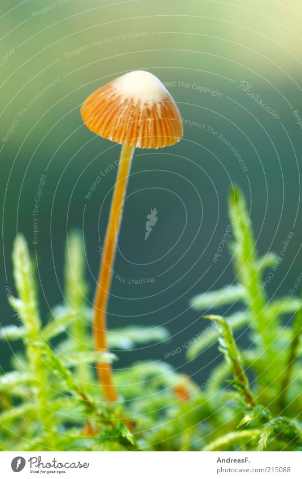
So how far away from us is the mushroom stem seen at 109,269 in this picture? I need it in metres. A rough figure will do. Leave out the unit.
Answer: 0.10
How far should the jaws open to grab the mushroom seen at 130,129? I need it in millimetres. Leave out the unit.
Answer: 13
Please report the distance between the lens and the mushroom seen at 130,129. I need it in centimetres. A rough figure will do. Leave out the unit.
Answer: 9
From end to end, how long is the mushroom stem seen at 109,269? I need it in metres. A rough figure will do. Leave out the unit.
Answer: 0.04
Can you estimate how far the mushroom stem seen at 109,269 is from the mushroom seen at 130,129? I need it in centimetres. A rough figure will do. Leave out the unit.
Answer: 2
